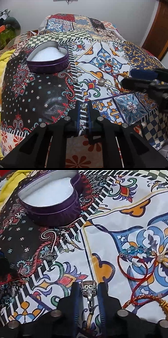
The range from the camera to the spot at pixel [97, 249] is 14.4 centimetres.
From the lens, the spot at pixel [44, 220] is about 16.6 centimetres away.
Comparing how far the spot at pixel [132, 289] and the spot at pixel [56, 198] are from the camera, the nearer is the spot at pixel [132, 289].
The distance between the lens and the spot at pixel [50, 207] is 14.6 centimetres.
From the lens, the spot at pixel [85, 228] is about 16.0 centimetres away.
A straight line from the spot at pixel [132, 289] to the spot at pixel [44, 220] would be 13.0 centimetres long.
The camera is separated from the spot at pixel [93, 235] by 15.3 centimetres.
